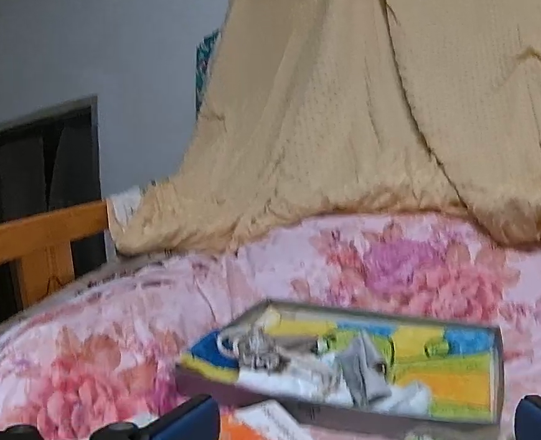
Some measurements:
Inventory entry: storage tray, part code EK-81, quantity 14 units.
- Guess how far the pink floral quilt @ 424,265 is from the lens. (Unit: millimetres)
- 726 millimetres
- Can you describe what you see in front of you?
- I see a bed with a pink floral cover, a shallow grey-edged tray with a colourful inside holding a few white and grey items, and a large pale yellow cloth draped behind it.
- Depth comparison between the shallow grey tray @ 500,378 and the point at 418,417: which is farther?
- the shallow grey tray @ 500,378
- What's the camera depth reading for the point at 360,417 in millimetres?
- 404 millimetres
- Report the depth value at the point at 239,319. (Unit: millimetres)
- 653 millimetres
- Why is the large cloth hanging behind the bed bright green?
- The large cloth hanging there isn't bright green; it's a pale yellow or tan colour.
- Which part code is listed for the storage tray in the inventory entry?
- The storage tray's part code is EK-81.
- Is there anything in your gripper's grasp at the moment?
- I can't see anything held between the dark shapes at the bottom edge of the view, which look like my gripper's fingers.
